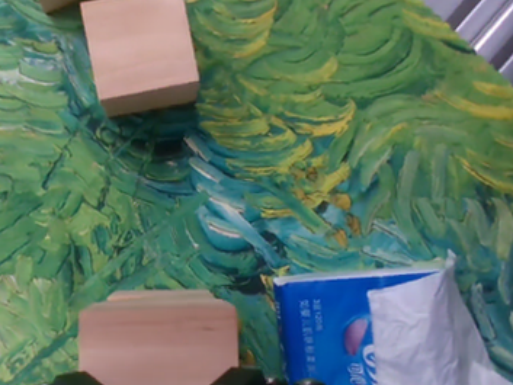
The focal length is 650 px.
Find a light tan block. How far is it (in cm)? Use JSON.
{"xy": [138, 34], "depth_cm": 38.3}
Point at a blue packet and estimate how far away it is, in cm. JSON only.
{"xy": [321, 300], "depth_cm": 38.2}
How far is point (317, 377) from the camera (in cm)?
37.9
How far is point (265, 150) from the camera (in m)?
0.435
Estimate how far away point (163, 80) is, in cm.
38.1
